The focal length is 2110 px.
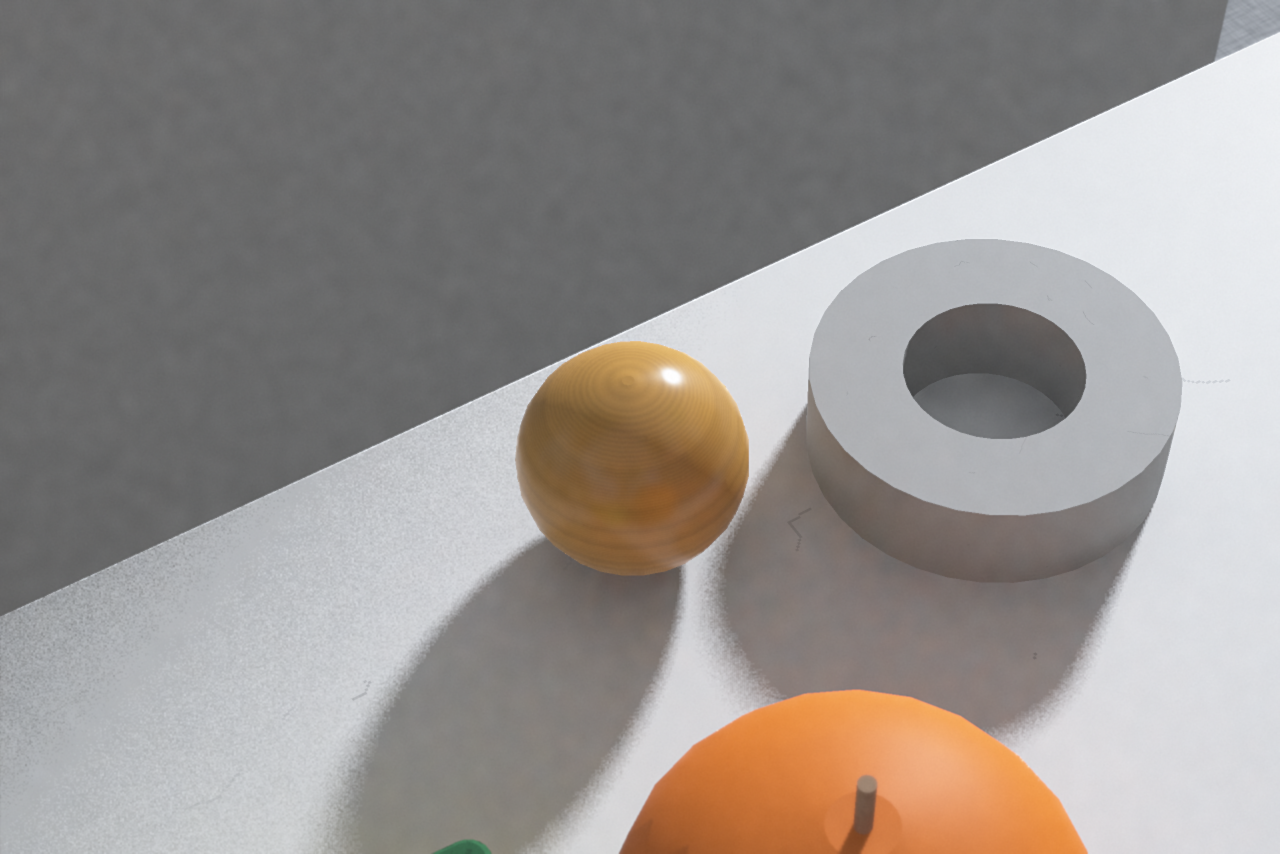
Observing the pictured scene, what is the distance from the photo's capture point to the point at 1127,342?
0.37 metres

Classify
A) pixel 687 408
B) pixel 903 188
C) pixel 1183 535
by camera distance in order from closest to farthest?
1. pixel 687 408
2. pixel 1183 535
3. pixel 903 188

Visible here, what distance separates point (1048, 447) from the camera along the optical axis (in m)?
0.36

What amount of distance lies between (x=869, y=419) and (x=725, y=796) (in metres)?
0.11

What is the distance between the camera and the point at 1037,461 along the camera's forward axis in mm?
358

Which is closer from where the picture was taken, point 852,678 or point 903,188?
point 852,678

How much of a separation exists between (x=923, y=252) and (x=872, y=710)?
13.1 centimetres

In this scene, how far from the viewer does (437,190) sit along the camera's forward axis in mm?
795

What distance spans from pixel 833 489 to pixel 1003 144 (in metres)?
0.62

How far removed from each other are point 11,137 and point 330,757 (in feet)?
1.29

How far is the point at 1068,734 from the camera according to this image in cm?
34.5

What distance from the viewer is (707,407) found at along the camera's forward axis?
347 millimetres

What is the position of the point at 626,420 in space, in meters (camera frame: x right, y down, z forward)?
(-0.002, -0.001, 0.341)

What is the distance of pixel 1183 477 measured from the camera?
37.9cm

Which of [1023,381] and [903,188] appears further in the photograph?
[903,188]

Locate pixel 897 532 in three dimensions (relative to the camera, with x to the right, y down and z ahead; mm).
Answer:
(44, 18, 363)

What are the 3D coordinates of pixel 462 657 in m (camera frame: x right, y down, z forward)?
(-0.030, 0.039, 0.359)

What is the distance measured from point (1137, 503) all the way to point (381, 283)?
49.1 cm

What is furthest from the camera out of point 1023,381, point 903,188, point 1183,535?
point 903,188

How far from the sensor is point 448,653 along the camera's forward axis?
1.179ft

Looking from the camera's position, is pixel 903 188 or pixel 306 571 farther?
pixel 903 188

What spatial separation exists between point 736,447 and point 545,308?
0.53 m

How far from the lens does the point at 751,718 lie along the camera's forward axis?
0.943 feet
